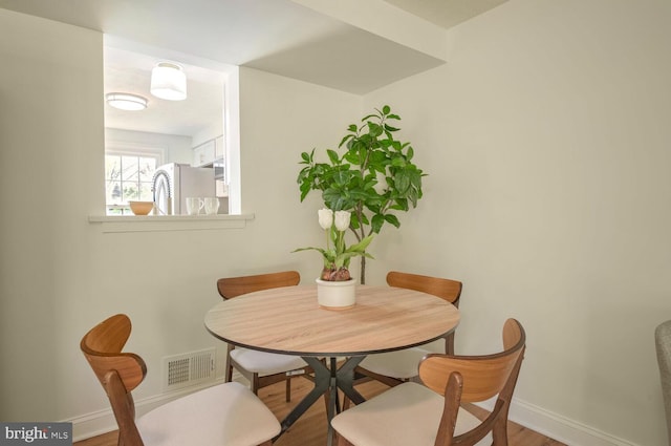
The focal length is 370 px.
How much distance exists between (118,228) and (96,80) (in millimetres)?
821

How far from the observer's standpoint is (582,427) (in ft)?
6.21

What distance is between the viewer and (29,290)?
6.15ft

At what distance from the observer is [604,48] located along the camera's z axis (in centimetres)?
182

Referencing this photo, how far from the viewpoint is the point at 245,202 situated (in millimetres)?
2604

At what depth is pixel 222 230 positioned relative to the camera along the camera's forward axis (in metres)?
2.49

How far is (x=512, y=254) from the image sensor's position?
2.20 meters

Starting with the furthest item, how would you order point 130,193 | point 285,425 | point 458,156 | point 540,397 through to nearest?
point 130,193 > point 458,156 > point 540,397 > point 285,425

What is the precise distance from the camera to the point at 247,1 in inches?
70.9

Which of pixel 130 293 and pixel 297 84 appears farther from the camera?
pixel 297 84

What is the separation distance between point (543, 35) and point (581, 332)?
5.24ft

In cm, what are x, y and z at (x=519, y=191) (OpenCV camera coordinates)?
(107, -18, 216)

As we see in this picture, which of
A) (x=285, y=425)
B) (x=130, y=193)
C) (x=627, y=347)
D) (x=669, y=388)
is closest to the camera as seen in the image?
(x=669, y=388)

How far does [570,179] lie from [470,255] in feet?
2.42

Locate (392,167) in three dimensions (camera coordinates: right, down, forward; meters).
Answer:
(0.37, -0.35, 2.38)

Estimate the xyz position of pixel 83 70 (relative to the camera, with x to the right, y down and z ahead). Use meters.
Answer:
(-1.36, -0.82, 2.01)

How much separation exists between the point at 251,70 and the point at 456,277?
2011 millimetres

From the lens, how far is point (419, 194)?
2346mm

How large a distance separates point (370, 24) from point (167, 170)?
9.87ft

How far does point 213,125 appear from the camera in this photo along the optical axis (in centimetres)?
523

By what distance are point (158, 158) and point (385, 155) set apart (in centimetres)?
456

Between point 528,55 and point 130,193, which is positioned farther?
point 130,193
